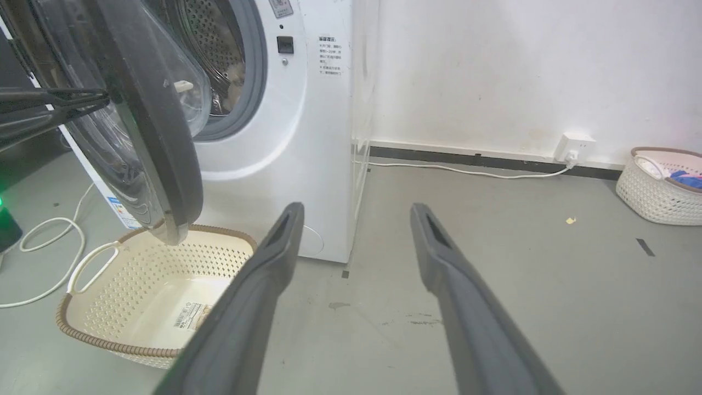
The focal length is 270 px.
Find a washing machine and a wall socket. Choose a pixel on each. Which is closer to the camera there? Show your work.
Washing machine: at (227, 136), depth ~ 49.4 cm
Wall socket: at (576, 141), depth ~ 87.6 cm
Comparison: 49.4 < 87.6
Closer: washing machine
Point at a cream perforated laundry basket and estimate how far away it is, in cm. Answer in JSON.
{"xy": [137, 310], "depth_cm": 55.0}
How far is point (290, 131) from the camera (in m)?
0.449
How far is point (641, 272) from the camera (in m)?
0.651
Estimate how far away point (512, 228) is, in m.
0.772
